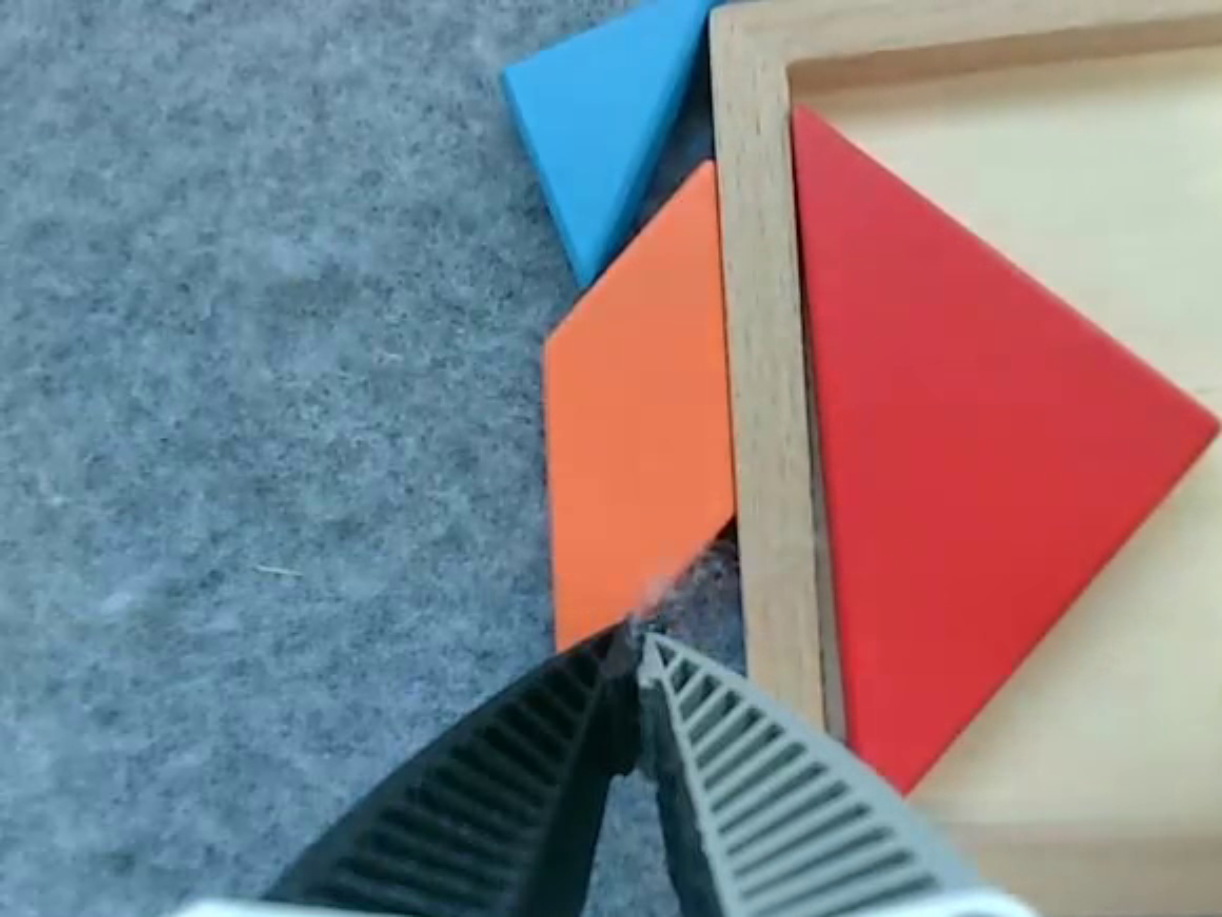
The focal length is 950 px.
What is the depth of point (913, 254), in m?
0.122
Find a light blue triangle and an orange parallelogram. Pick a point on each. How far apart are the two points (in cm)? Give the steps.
Light blue triangle: pixel (614, 108), depth ≈ 12.9 cm
Orange parallelogram: pixel (637, 422), depth ≈ 12.4 cm
Difference in the image plane ≈ 4.3 cm
Depth difference = 12.9 - 12.4 = 0.5 cm
Distance = sqrt(difference in the image plane^2 + depth difference^2) = sqrt(4.3^2 + 0.5^2) = 4.3 cm
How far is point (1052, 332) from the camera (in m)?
0.119
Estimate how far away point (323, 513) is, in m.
0.137
